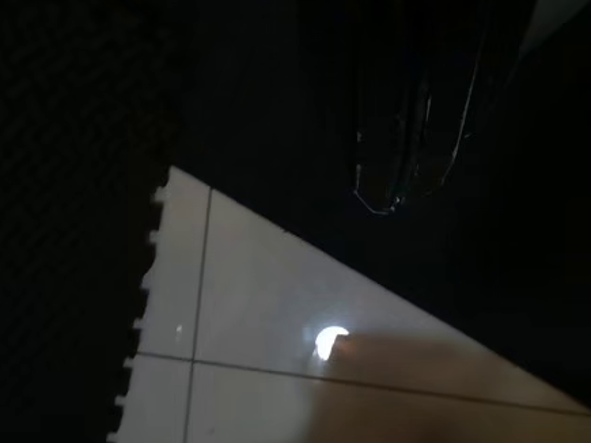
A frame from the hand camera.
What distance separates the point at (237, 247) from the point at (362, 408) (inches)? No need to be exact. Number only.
10
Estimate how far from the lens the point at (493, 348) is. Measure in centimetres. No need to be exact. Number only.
63
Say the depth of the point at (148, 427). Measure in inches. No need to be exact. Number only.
26
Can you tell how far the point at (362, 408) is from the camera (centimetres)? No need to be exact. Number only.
65
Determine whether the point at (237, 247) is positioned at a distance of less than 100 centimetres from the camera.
yes
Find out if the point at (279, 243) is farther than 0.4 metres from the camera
yes
